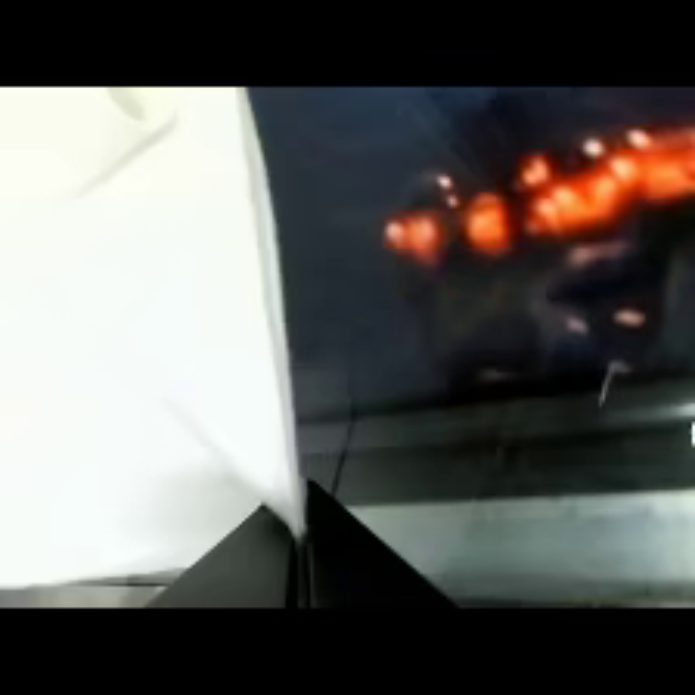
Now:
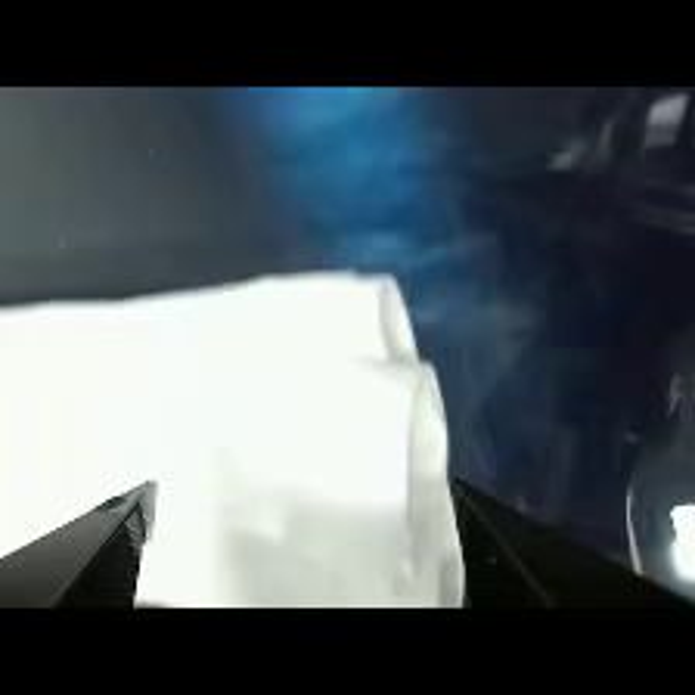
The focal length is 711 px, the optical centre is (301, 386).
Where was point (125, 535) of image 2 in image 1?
on the gripper
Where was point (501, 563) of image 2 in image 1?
on the gripper
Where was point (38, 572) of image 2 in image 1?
on the gripper
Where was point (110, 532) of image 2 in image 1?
on the gripper
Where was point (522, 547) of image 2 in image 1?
on the gripper
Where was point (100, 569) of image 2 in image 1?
on the gripper
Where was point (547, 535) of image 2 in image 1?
on the gripper
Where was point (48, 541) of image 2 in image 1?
on the gripper
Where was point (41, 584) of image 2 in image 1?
on the gripper
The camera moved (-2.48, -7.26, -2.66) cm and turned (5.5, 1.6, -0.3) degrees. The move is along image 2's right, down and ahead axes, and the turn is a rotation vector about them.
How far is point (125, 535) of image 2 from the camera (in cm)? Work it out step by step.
Same point in image 1: it moves with the camera, so can't triangulate
Estimated depth: about 17.3 cm
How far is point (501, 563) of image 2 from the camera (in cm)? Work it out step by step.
Same point in image 1: it moves with the camera, so can't triangulate
Estimated depth: about 15.9 cm
